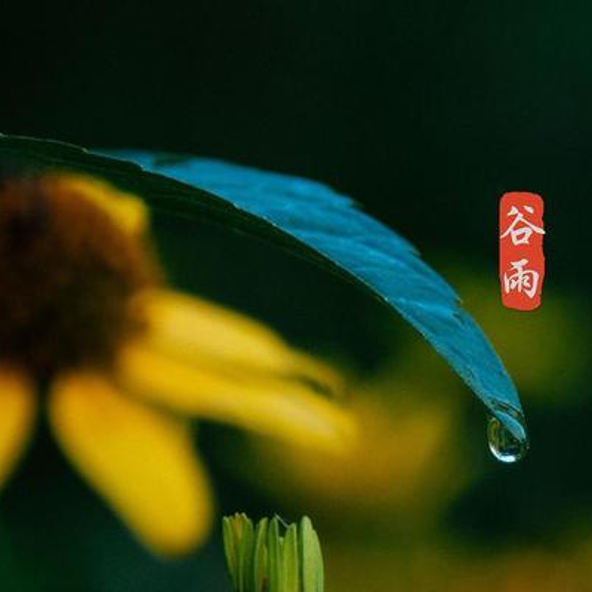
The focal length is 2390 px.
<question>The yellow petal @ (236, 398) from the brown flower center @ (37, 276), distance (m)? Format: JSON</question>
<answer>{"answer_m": 0.017}</answer>
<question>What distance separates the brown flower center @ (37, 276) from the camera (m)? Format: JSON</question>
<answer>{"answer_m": 0.155}</answer>
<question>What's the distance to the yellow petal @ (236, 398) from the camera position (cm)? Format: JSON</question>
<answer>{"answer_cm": 14.7}</answer>
